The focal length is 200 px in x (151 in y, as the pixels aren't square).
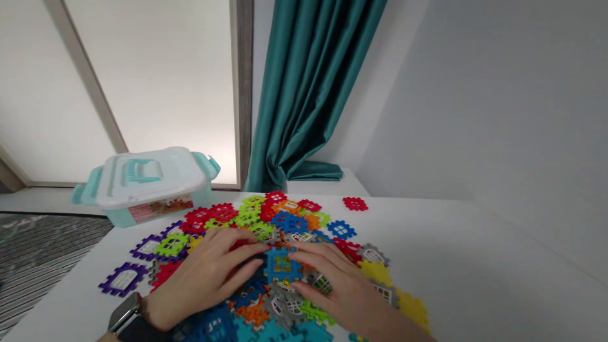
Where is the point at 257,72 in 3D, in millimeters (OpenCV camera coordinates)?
(-212, -602, 836)

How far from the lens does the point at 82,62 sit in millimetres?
704

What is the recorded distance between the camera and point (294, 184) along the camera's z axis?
1034 millimetres

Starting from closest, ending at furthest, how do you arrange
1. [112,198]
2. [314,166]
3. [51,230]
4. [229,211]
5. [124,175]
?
[112,198], [124,175], [229,211], [51,230], [314,166]

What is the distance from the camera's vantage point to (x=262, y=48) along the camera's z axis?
30.69 inches

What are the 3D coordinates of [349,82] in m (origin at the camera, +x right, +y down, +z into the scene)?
(0.177, -0.460, 0.777)

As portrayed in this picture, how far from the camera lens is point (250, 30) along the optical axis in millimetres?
688

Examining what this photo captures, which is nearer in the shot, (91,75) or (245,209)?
(245,209)

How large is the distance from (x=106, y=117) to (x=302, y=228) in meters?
1.37

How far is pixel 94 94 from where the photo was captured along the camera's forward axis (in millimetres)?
837

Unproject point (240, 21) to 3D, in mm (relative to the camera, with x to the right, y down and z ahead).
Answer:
(-242, -778, 665)

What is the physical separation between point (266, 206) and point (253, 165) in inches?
23.38

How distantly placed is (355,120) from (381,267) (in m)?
0.93

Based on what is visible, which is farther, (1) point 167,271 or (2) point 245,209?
(2) point 245,209

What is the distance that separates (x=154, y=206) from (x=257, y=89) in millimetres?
796

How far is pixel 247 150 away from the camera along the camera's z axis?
112.6 centimetres

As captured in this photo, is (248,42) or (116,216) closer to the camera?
(116,216)

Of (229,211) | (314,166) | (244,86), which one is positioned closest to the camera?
(229,211)

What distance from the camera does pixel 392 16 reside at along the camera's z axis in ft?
2.68

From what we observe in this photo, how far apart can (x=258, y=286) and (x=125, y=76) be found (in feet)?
4.28

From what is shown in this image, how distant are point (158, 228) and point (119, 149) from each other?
47.01 inches

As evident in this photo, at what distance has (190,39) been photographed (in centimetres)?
77.5

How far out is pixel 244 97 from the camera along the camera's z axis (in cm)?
90.2
